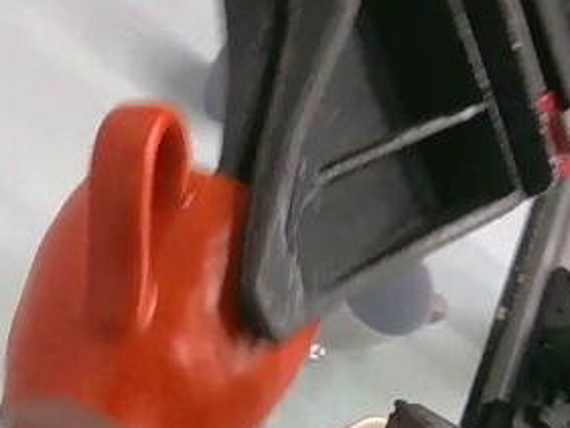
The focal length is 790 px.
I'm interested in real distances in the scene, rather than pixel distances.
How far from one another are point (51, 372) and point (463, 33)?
0.111m

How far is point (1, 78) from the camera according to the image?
0.564 m

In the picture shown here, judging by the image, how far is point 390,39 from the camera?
18.2 cm

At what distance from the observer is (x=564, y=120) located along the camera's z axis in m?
0.188

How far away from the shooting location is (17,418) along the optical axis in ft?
0.446

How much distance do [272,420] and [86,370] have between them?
0.441m

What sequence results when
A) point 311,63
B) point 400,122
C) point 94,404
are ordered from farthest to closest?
1. point 400,122
2. point 311,63
3. point 94,404

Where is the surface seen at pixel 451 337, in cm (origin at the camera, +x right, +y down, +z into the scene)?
(13.7, 10.4, 68.4)

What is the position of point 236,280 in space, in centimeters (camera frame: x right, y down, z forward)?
(-0.9, 1.2, 14.3)

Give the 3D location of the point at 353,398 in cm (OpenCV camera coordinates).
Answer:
(5.1, 13.9, 60.1)

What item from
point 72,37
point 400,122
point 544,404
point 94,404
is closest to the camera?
point 94,404

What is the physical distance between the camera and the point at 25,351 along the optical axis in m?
0.137

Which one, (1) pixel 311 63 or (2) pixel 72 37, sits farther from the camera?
(2) pixel 72 37

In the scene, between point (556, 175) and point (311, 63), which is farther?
point (556, 175)

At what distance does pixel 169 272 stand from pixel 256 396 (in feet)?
0.098

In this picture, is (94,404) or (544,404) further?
(544,404)

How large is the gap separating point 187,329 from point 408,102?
0.078 meters

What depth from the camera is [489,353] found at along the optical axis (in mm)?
702

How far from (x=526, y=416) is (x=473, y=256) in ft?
0.490

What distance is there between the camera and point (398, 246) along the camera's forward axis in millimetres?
171

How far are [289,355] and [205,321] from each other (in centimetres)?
2.3

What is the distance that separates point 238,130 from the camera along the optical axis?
16.2 centimetres

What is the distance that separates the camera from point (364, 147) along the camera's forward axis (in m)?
0.169
